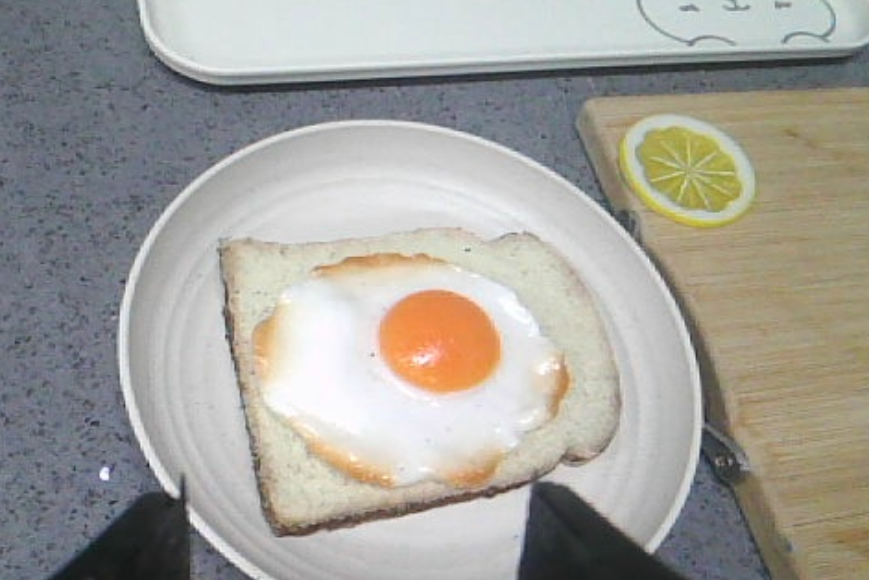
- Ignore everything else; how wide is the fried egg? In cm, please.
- Around 8.9 centimeters
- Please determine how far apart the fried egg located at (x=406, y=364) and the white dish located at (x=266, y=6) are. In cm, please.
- Around 20.5 centimeters
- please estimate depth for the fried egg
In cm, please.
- Around 29.8 centimeters
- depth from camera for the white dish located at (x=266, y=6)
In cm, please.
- Around 41.4 centimeters
